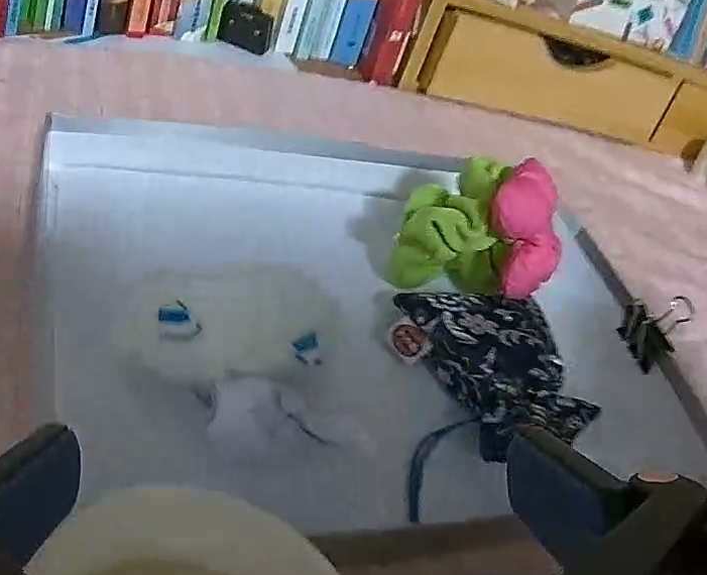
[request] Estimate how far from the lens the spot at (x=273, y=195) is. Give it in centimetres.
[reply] I'd estimate 39.3 centimetres.
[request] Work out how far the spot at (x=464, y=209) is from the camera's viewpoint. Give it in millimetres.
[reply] Depth: 344 millimetres.
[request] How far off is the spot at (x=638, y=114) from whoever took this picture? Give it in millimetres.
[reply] Around 620 millimetres.
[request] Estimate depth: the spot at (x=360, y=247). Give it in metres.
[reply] Depth: 0.385 metres.
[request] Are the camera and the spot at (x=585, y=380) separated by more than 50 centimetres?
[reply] nope
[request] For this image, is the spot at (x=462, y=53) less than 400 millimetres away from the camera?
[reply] nope
